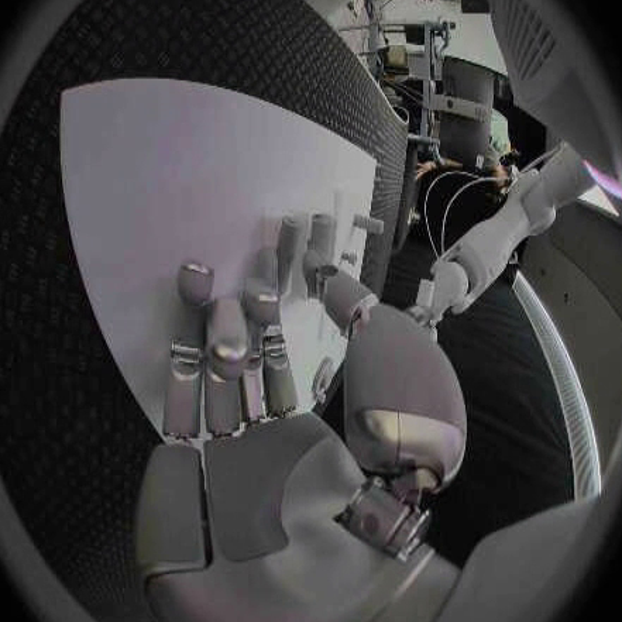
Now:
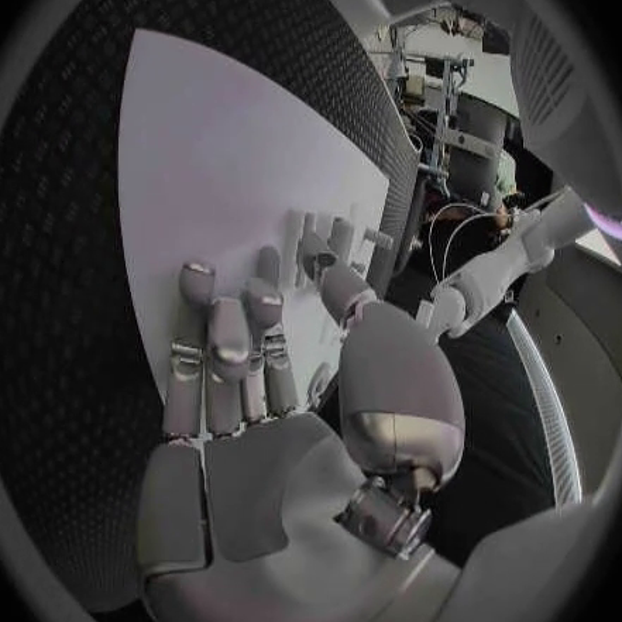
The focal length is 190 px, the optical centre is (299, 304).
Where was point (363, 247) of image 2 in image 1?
[353, 235]
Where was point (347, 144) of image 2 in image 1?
[326, 134]
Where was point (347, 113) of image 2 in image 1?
[323, 101]
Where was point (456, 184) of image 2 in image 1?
[448, 150]
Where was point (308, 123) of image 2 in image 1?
[279, 123]
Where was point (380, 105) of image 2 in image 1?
[358, 85]
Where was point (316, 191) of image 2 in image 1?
[297, 191]
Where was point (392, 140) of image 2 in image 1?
[376, 118]
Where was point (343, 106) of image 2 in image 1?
[318, 95]
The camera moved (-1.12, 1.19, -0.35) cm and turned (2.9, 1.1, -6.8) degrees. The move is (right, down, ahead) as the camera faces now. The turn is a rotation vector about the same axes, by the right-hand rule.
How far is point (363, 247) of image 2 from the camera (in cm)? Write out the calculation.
Match in image 1: (353, 235)
Lens distortion: too large to triangulate
Depth by eye ≈ 29.6 cm
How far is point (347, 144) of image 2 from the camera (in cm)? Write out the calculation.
Match in image 1: (326, 134)
Lens distortion: too large to triangulate
Depth by eye ≈ 16.7 cm
